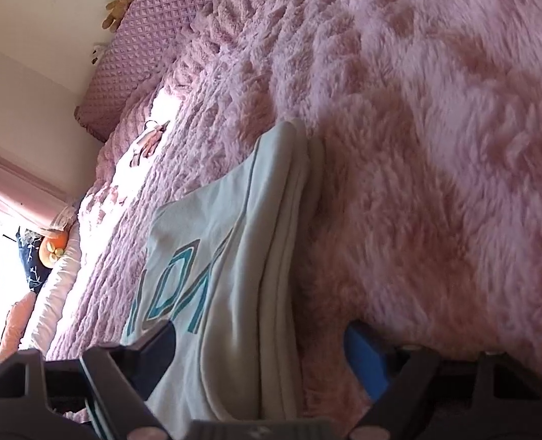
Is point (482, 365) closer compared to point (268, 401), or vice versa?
point (482, 365)

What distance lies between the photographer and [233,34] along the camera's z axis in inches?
50.07

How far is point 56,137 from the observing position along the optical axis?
2.028m

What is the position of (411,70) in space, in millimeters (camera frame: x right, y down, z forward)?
(78, -83, 189)

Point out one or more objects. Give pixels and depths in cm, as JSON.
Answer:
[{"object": "quilted headboard", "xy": [163, 18], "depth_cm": 169.9}]

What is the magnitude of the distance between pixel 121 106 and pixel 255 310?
7.253 ft

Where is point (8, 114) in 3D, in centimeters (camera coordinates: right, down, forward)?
(-159.4, -67.1, 185.5)

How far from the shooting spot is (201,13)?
152.4 cm

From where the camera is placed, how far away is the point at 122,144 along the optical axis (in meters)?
1.768

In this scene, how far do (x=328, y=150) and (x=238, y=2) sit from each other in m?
1.310

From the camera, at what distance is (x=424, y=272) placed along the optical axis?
124 millimetres

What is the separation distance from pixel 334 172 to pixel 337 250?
0.056 m

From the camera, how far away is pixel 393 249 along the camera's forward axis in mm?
142

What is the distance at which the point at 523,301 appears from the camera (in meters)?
0.085

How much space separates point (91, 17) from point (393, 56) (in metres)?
2.375

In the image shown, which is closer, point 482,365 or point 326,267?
point 482,365

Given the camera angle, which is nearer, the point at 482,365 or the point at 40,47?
the point at 482,365

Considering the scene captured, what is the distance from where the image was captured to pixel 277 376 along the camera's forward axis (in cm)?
15.3
